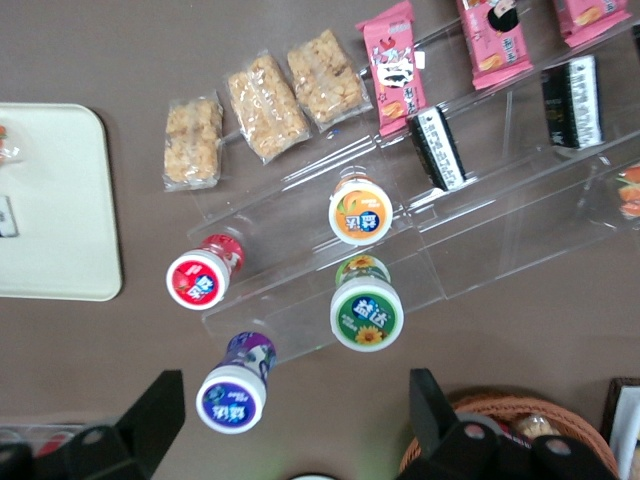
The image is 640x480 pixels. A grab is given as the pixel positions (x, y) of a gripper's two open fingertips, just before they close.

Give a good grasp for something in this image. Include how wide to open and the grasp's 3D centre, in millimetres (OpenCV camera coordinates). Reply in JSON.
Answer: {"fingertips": [[180, 244], [234, 300]], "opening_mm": 76, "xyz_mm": [-116, 32, 383]}

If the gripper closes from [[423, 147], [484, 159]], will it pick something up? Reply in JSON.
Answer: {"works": false, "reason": "finger_hits_object"}

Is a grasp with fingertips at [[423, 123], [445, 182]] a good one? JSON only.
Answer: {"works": false, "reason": "too_narrow"}

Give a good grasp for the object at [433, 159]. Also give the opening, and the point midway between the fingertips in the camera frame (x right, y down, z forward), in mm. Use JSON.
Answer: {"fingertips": [[407, 160], [458, 137]], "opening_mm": 52, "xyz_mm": [104, -87, 368]}

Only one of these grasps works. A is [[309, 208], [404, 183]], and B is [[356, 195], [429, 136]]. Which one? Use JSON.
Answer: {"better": "A", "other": "finger_hits_object"}

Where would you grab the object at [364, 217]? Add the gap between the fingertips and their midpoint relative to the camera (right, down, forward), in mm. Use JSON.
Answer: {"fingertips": [[319, 215], [399, 202]], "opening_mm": 75, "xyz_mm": [32, -29, 359]}

